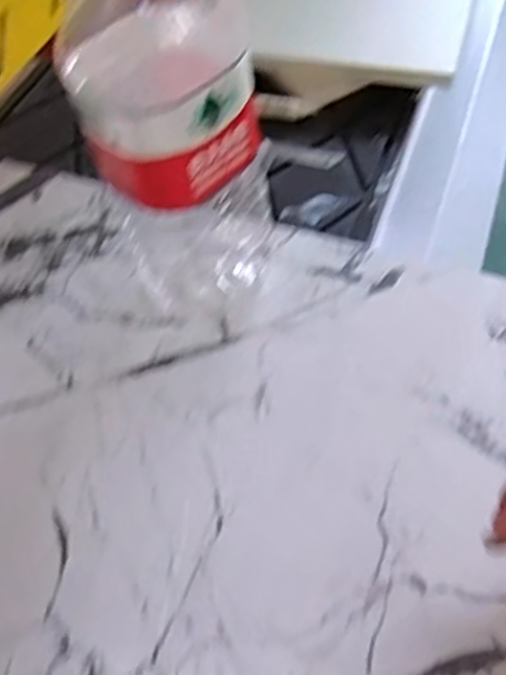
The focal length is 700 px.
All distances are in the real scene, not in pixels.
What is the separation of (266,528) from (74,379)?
191mm

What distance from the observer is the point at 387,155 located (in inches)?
26.36

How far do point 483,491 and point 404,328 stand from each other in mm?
136

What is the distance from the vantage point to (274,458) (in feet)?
1.592

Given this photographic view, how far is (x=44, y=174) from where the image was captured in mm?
680

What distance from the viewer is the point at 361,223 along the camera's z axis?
60.9cm

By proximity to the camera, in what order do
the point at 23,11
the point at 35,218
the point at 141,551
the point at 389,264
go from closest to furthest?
the point at 23,11 < the point at 141,551 < the point at 389,264 < the point at 35,218

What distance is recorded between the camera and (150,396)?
52.7cm

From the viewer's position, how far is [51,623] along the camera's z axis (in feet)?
1.461

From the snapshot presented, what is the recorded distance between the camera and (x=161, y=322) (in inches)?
22.18

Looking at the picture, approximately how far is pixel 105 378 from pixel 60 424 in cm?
4.7

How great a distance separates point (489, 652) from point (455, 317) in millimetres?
235

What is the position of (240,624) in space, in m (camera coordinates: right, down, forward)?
(-0.007, 0.173, 0.431)

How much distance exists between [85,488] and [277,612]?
15.6 centimetres

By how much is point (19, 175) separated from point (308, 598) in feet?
1.586

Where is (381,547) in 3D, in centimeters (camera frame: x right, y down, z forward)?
(8.1, 13.2, 44.6)

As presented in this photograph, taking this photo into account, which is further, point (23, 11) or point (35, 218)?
point (35, 218)

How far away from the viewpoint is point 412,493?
464mm

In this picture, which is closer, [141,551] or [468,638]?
[468,638]

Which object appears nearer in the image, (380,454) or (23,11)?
(23,11)

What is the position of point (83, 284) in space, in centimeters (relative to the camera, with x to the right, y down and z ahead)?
(-14.3, -4.5, 59.4)

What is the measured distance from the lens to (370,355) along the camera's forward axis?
1.717ft

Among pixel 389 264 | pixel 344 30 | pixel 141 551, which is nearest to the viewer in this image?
pixel 141 551
